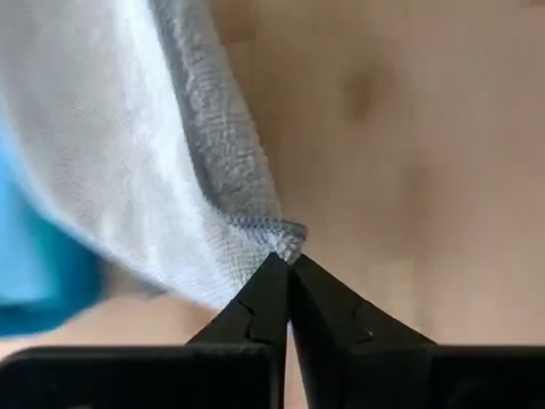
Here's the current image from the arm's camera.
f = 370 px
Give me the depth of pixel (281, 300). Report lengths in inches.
approx. 2.9 in
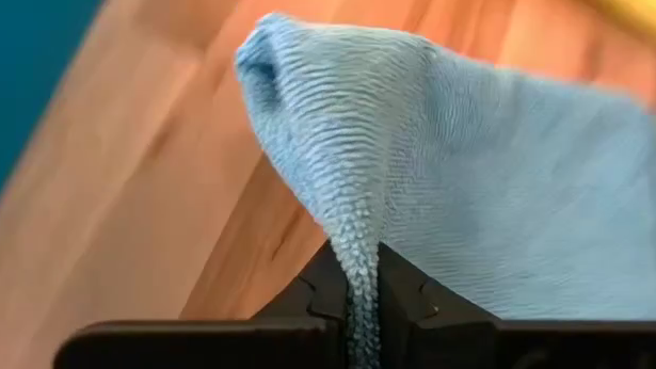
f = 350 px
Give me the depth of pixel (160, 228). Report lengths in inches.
approx. 5.4 in
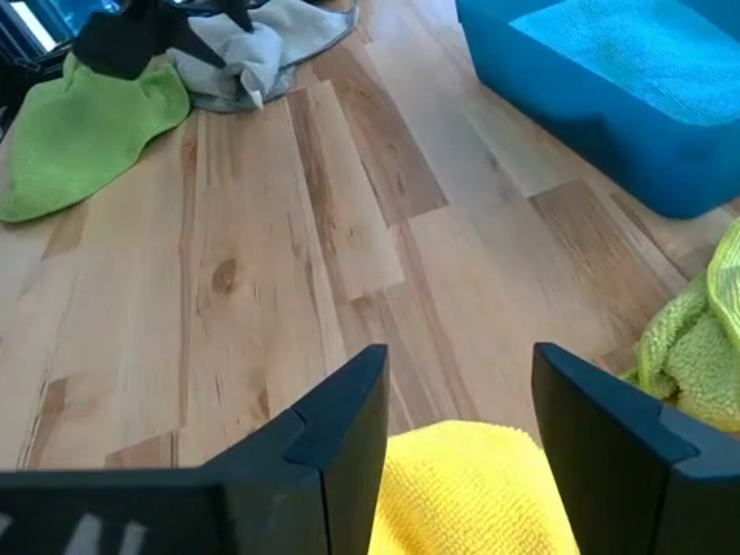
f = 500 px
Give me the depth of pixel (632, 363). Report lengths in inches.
approx. 8.5 in
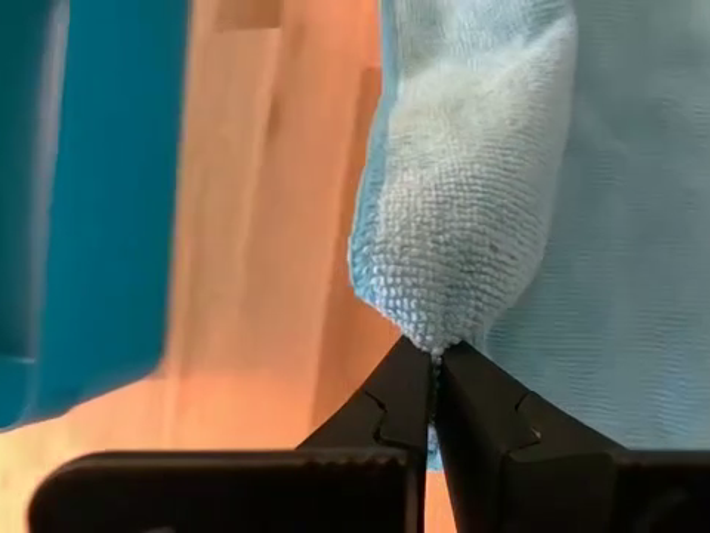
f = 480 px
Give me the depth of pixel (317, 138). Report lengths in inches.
approx. 8.4 in
